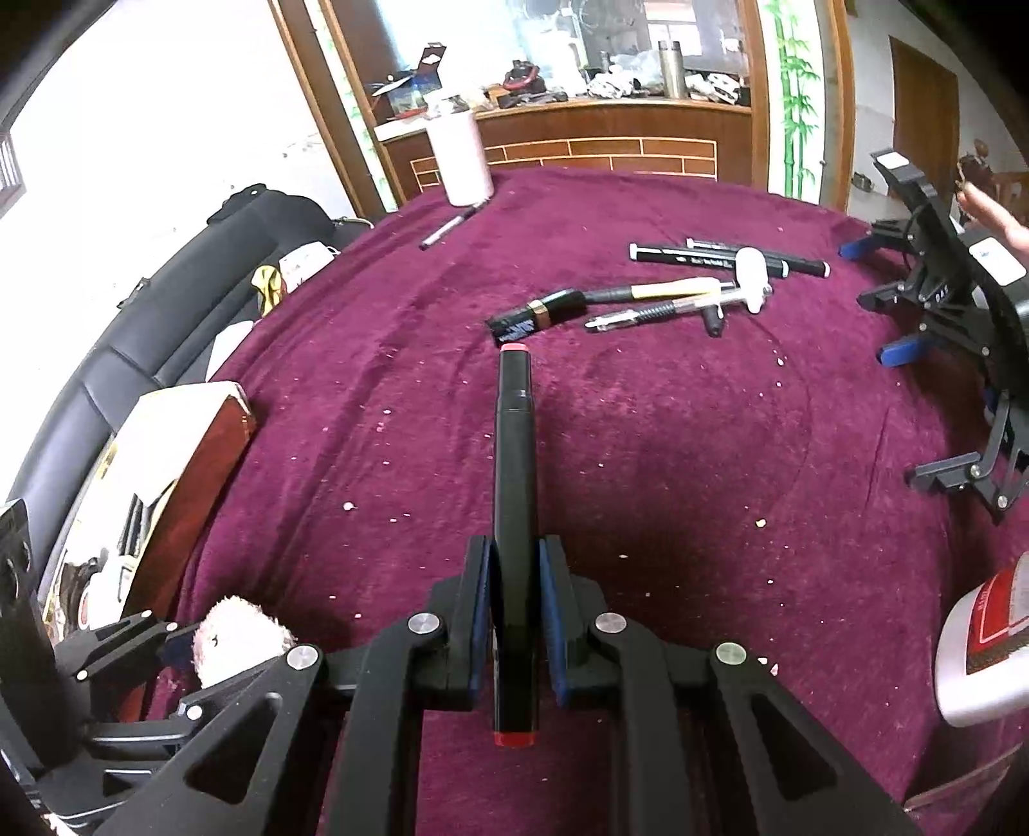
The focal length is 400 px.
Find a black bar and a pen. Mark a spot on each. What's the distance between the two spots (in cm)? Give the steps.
Black bar: pixel (512, 567), depth ≈ 11.3 cm
Pen: pixel (480, 204), depth ≈ 46.7 cm
Gap across the image ≈ 36.5 cm
Depth gap = 46.7 − 11.3 = 35.4 cm
Total distance = √(gap across the image² + depth gap²) = √(36.5² + 35.4²) = 50.8 cm
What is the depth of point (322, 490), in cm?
22.9
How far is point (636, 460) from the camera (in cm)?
19.7
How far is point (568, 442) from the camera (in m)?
0.21
